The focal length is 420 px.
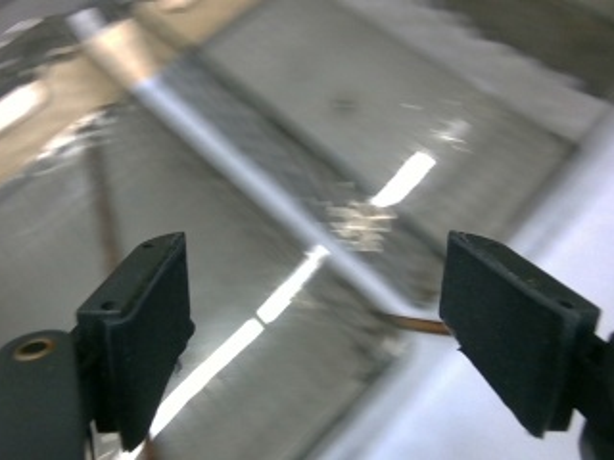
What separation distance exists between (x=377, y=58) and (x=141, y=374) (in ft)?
0.94

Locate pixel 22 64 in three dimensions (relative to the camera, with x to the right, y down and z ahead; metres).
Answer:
(-0.166, -0.096, 0.231)

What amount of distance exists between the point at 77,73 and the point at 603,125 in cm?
34.0

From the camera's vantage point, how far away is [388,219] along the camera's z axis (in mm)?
251

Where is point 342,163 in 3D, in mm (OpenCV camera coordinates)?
(22, -42, 268)

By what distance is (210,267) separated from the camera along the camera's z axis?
0.24 m

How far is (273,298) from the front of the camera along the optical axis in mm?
233

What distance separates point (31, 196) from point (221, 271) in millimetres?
144

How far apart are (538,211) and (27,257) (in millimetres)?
311

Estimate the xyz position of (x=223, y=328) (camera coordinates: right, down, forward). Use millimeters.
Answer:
(-46, 54, 227)

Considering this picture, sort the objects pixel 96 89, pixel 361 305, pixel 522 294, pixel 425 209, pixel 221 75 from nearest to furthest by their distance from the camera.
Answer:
pixel 522 294 < pixel 361 305 < pixel 425 209 < pixel 96 89 < pixel 221 75

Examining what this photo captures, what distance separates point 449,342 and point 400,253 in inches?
2.12

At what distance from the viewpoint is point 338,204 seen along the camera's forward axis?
0.26 meters

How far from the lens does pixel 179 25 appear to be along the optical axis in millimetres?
297

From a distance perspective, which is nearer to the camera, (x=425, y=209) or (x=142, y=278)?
(x=142, y=278)

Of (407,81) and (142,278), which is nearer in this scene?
(142,278)

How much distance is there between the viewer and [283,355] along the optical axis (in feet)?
0.72

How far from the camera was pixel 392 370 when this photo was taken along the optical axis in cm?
21.8

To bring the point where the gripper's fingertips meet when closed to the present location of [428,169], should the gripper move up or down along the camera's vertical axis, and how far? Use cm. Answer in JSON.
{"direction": "up", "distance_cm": 4.5}

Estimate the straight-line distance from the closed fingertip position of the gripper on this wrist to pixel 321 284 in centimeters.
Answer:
12.5

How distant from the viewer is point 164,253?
0.09 meters

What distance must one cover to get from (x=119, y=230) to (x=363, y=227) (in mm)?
150

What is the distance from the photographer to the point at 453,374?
0.712 ft

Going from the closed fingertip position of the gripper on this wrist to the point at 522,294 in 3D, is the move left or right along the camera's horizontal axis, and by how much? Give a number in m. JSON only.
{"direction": "right", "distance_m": 0.035}

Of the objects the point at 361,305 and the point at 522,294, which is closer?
the point at 522,294

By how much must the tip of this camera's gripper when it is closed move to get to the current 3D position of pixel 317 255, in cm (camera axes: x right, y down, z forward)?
(0.3, 0.8, 13.0)

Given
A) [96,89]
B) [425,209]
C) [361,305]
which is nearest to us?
[361,305]
